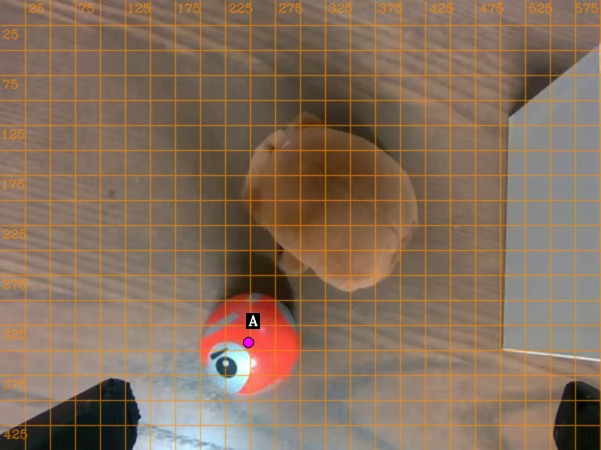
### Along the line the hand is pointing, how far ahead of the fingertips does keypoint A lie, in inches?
4.8 inches.

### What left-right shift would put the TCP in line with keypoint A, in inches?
Left by 1.9 inches.

